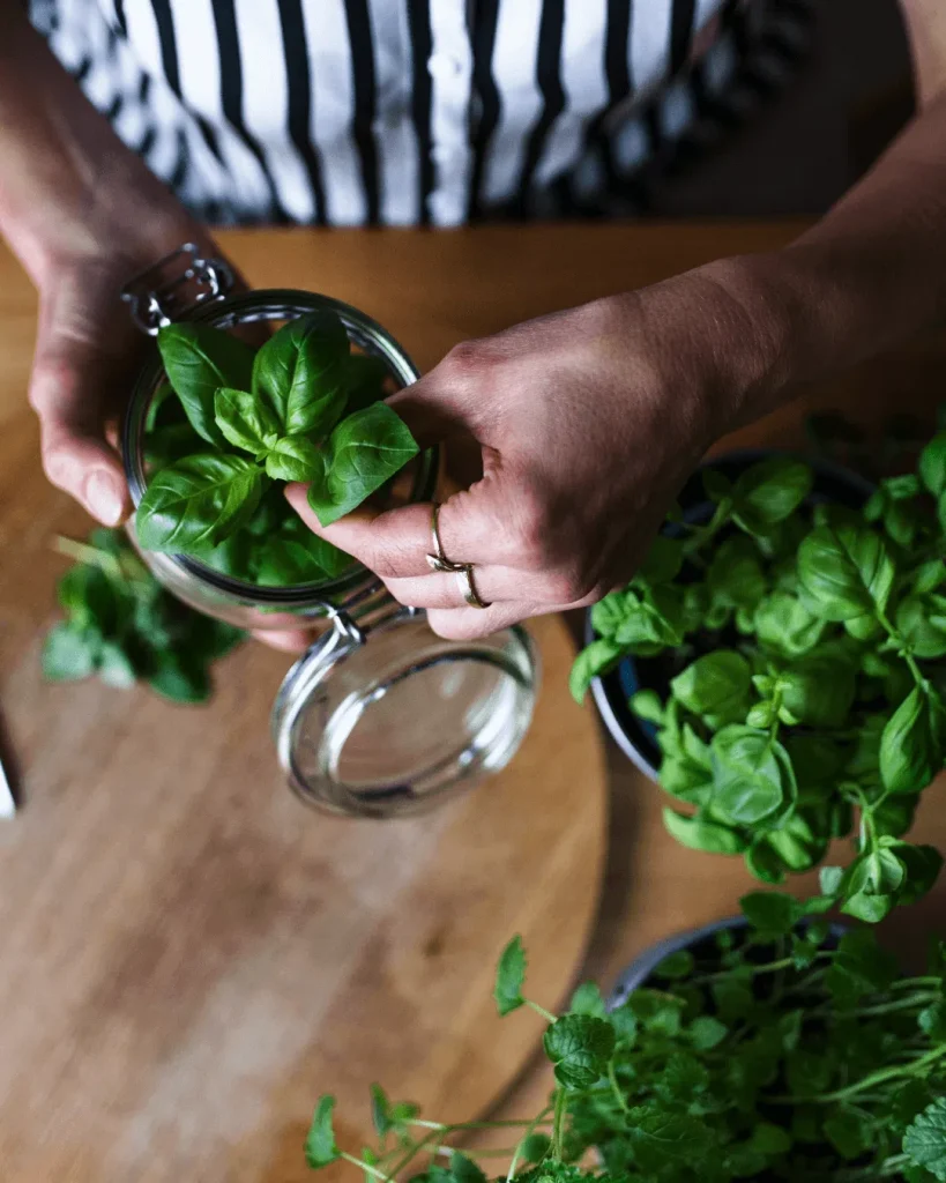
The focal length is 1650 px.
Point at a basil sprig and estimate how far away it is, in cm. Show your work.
Pixel: (263, 447)
Opposite edges: (166, 551), (349, 348)
Size in the image = sqrt((349 - 166)^2 + (551 - 348)^2) = 273 px
Actual size: about 7.9 cm
Distance from the camera = focal length * actual size / size in the image = 1650 * 7.9 / 273 = 47.7 cm
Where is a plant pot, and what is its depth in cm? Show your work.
Pixel: (657, 667)
Opposite edges: (608, 730), (802, 458)
Size in the image = sqrt((802 - 608)^2 + (730 - 458)^2) = 334 px
Actual size: about 12.0 cm
Distance from the camera = focal length * actual size / size in the image = 1650 * 12.0 / 334 = 59.3 cm
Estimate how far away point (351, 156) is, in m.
0.70
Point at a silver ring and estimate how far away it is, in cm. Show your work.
Pixel: (438, 552)
Opposite edges: (432, 505), (445, 571)
Size in the image = sqrt((445 - 432)^2 + (571 - 505)^2) = 67 px
Actual size: about 1.9 cm
Distance from the camera = focal length * actual size / size in the image = 1650 * 1.9 / 67 = 46.8 cm
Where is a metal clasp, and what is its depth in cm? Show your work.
Pixel: (176, 288)
Opposite edges: (131, 309), (229, 263)
Size in the image = sqrt((229 - 131)^2 + (309 - 263)^2) = 108 px
Actual size: about 3.6 cm
Distance from the camera = focal length * actual size / size in the image = 1650 * 3.6 / 108 = 55.0 cm
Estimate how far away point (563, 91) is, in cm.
66.5
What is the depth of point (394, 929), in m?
0.62
